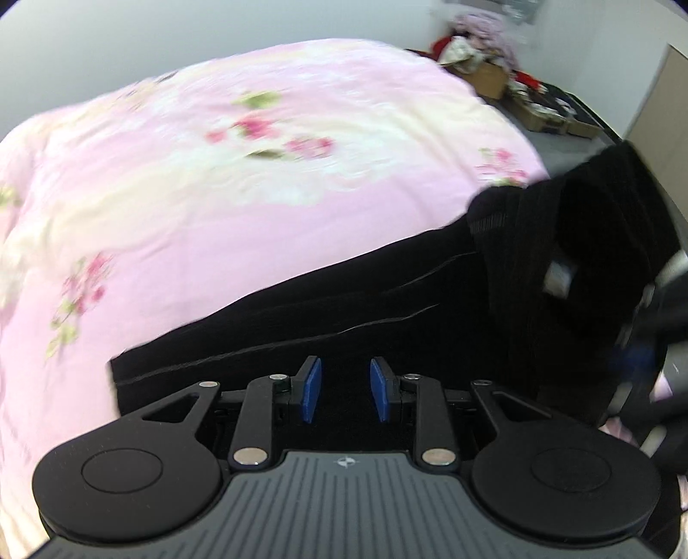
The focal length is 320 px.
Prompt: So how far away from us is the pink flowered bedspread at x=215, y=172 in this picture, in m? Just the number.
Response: 0.377

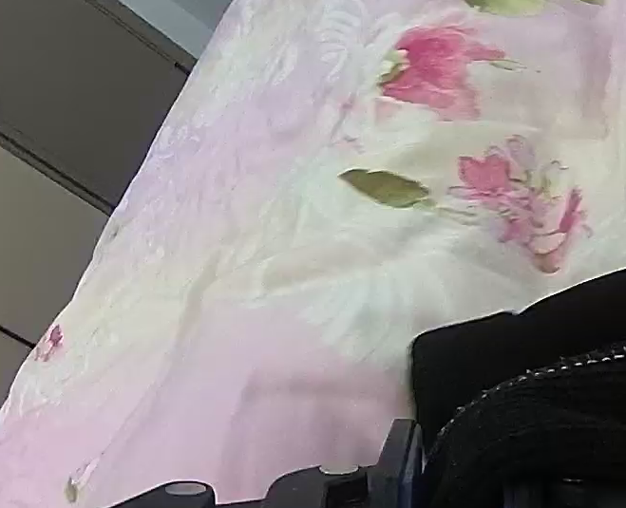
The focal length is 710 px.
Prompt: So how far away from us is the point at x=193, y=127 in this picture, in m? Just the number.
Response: 0.778

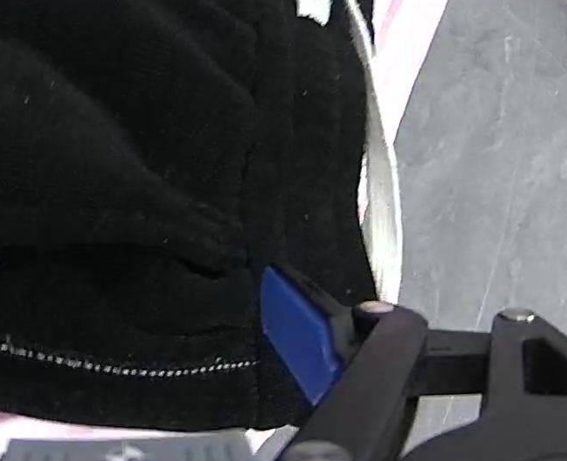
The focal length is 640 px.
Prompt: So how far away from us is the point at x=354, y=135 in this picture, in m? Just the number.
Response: 0.267

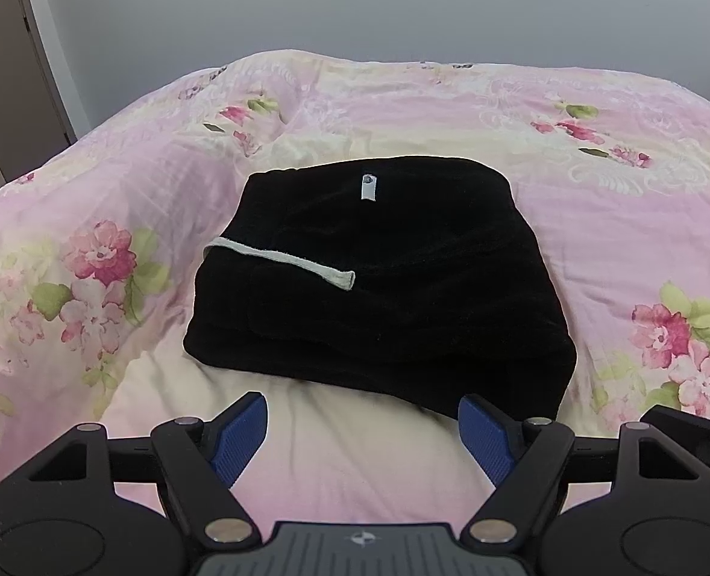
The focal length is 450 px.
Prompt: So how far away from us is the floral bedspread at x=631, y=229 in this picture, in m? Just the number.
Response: 0.434

